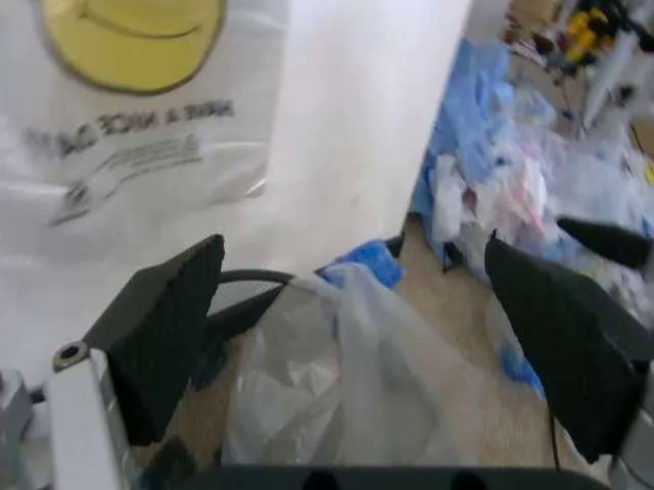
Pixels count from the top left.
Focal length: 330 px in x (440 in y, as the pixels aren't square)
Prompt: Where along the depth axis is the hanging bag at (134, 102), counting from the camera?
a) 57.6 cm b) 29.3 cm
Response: b

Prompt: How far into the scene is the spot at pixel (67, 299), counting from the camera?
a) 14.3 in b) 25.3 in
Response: a

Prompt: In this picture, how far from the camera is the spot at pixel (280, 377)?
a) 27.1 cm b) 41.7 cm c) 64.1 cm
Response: a

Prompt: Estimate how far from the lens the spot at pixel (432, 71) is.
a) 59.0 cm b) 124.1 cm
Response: a

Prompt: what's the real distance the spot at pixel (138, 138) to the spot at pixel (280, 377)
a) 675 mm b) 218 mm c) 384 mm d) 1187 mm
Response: b

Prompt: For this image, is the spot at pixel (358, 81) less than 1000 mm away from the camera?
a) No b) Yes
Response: b

